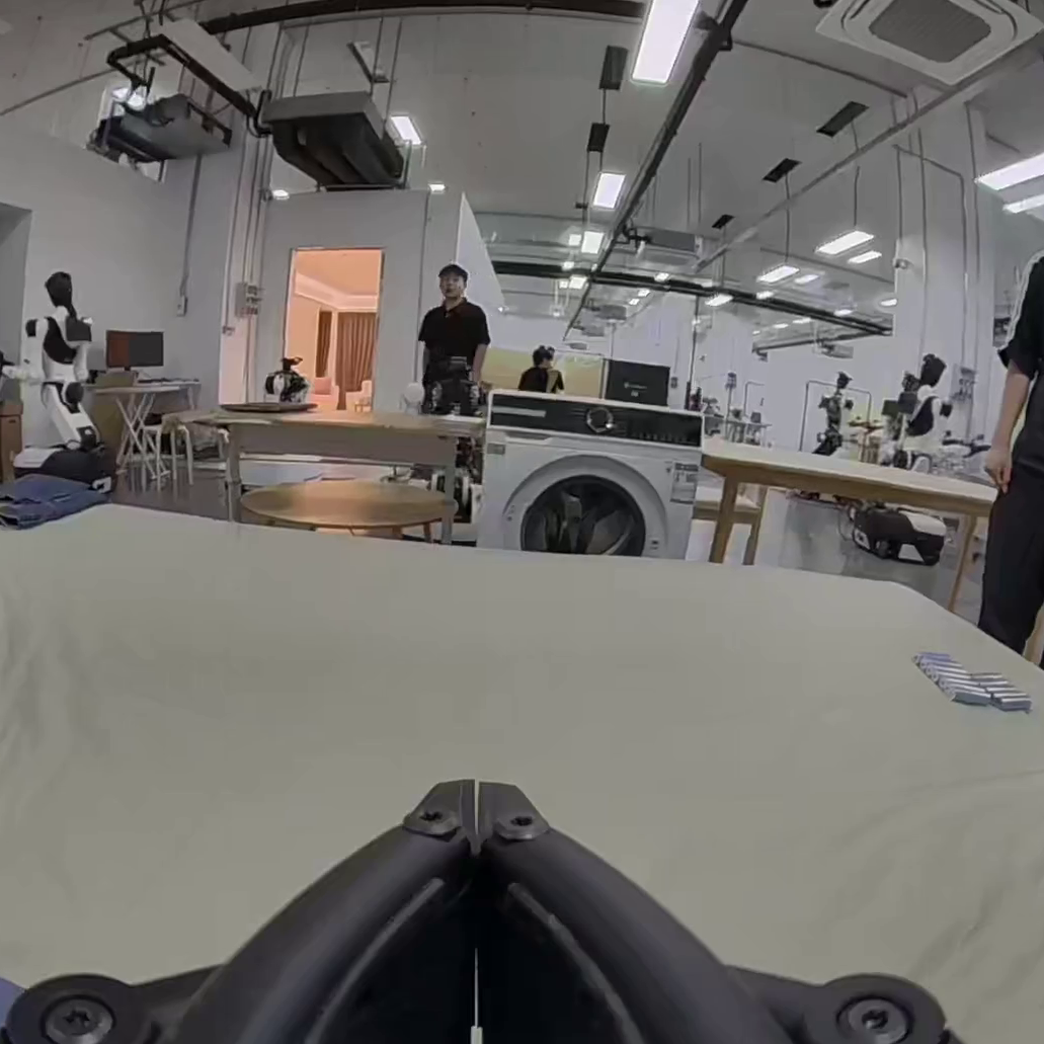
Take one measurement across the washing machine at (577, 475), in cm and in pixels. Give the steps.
Actual size ≈ 58.2 cm
Endpoints: (483, 466), (697, 487)
Size in pixels = sqrt((697 - 483)^2 + (487 - 466)^2) = 215 px
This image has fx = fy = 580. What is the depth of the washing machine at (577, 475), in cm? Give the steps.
Depth = focal length * actual size / size in pixels = 580 * 58.2 / 215 = 157.0 cm
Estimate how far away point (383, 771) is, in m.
0.402
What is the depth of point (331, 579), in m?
0.803
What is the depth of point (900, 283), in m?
5.118
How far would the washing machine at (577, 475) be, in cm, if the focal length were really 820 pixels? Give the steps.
Depth = focal length * actual size / size in pixels = 820 * 58.2 / 215 = 222.0 cm
